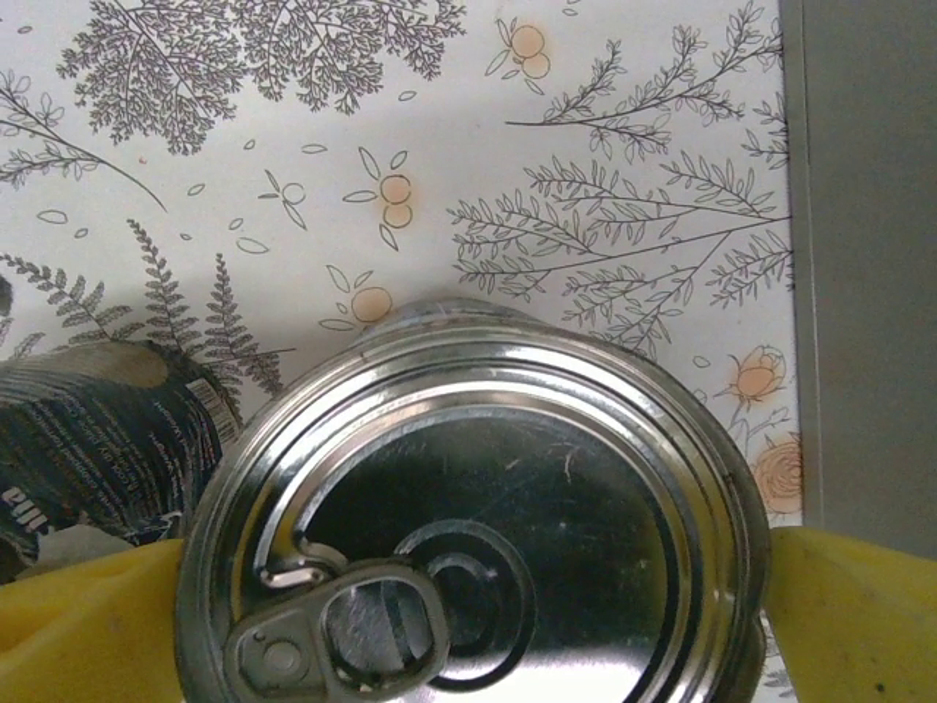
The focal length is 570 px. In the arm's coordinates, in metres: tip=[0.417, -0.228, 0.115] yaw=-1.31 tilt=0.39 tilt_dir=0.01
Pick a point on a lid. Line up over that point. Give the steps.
Lid: at (538, 486)
Where the gripper would land: (484, 561)
Gap right in the picture ~ 0.008 m
Gap up in the picture ~ 0.014 m
Picture right, in the arm's axes = (cos(yaw), sin(yaw)) = (cos(-1.31), sin(-1.31)) = (0.258, -0.966)
Picture up, in the arm's axes = (-sin(yaw), cos(yaw)) = (0.966, 0.258)
Move = gap right * picture right + gap up * picture up = 0.008 * (0.258, -0.966) + 0.014 * (0.966, 0.258) = (0.016, -0.004) m
New position = tip + move = (0.417, -0.228) + (0.016, -0.004) = (0.433, -0.232) m
Distance to move = sqrt(0.016**2 + (-0.004)**2) = 0.016 m
Lined up already (within 0.02 m)? 0.016 < 0.02, so yes
